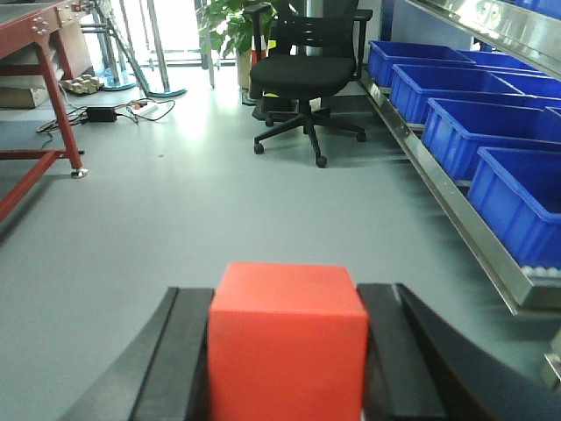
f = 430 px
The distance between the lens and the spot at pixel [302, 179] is 2.10 m.
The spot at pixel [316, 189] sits 2.02 m from the camera.
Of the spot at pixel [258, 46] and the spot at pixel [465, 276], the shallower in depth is the spot at pixel [465, 276].
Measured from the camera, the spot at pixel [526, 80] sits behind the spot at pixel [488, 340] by 0.77 m.
